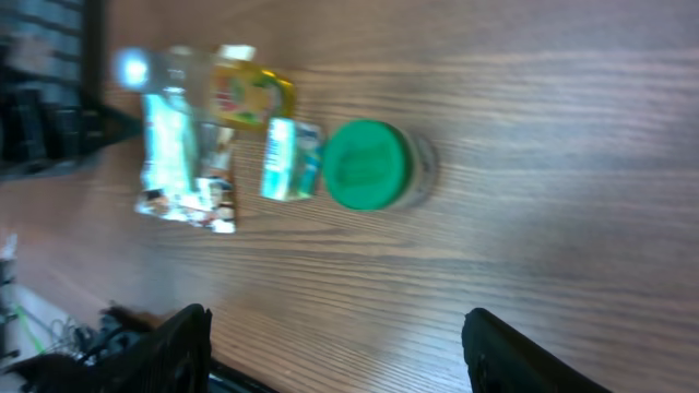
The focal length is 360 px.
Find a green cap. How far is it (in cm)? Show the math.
Position in the image: (367, 165)
Edges: (323, 165), (412, 165)
Size in pixels = 412 - 323 = 89 px
Real size ~ 6.6 cm
Depth = focal length * real size / size in pixels = 360 * 6.6 / 89 = 26.7 cm
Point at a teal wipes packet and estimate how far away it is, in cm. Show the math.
Position in the image: (295, 137)
Edges: (287, 200), (297, 121)
Size in pixels = sqrt((297 - 287)**2 + (200 - 121)**2) = 80 px
Real size ~ 7.6 cm
Depth = focal length * real size / size in pixels = 360 * 7.6 / 80 = 34.2 cm
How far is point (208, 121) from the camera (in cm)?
31.6
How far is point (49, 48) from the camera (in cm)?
48.9
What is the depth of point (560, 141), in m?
0.26
